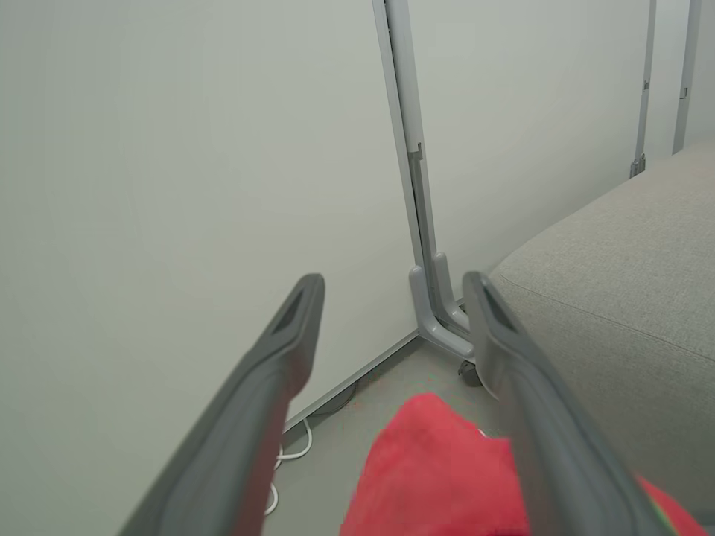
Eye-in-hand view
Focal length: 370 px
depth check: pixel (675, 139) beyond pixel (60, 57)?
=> Yep
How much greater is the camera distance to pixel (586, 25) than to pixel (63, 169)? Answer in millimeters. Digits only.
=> 434
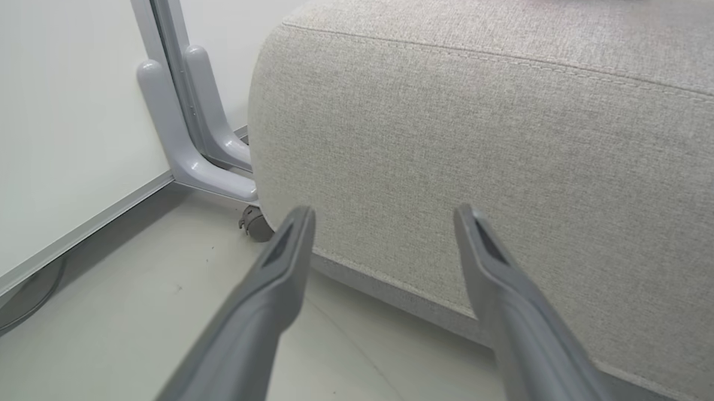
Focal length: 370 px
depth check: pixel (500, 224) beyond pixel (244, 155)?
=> Nope
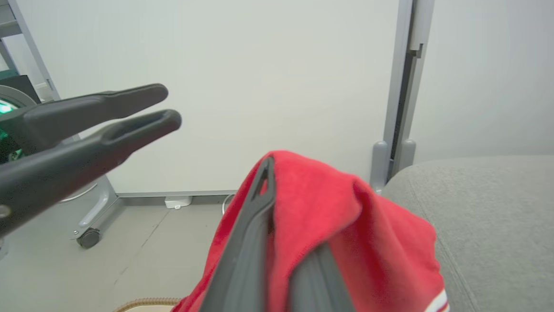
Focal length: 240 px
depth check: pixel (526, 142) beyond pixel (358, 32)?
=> Yep
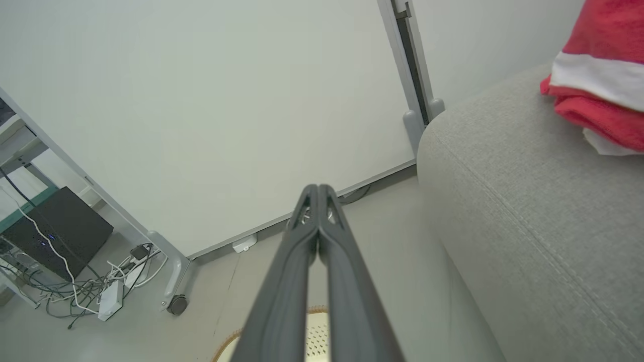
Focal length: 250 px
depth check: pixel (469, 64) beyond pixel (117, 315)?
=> Nope
